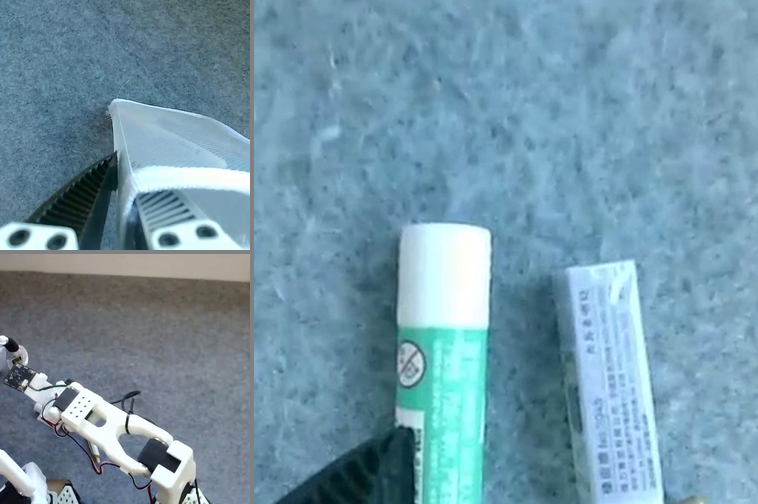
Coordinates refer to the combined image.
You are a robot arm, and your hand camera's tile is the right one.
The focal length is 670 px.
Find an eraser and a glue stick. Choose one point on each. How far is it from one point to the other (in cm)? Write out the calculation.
Eraser: at (613, 398), depth ~ 14.3 cm
Glue stick: at (442, 454), depth ~ 13.9 cm
Offset across the image ~ 3.8 cm
Depth offset = 14.3 - 13.9 = 0.4 cm
Straight-line distance = sqrt(offset across the image**2 + depth offset**2) = sqrt(3.8**2 + 0.4**2) = 3.8 cm
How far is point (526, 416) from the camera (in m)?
0.158
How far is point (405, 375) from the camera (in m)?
0.142
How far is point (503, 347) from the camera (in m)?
0.158
